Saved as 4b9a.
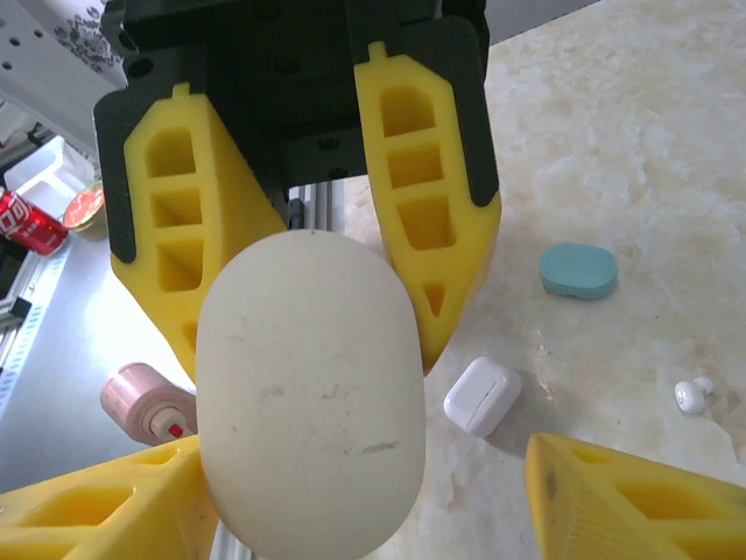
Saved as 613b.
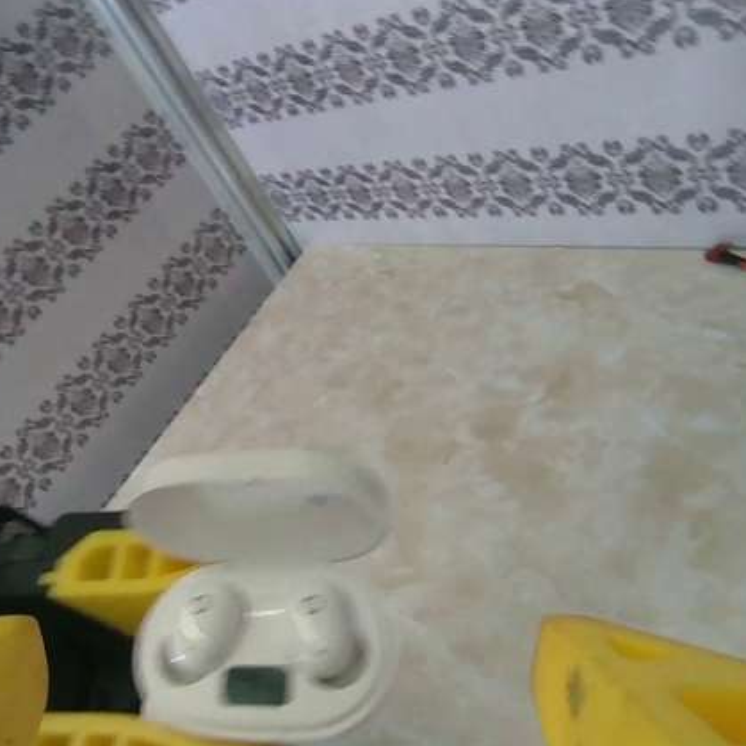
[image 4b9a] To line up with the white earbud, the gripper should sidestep right.
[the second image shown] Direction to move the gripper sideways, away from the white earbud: right.
